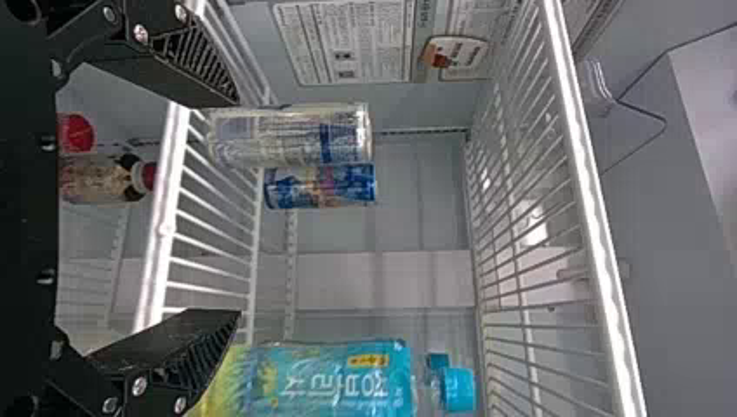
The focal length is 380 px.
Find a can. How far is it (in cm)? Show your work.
Pixel: (310, 186)
Edge pixels: (264, 190), (375, 184)
Size in the image = √((375 - 264)² + (190 - 184)²) = 111 px
Real size ≈ 13.0 cm
Depth = focal length · real size / size in the image = 380 · 13.0 / 111 = 44.5 cm
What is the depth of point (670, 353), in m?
0.439
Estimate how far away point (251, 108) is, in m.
0.314
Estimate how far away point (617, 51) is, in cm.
43.4
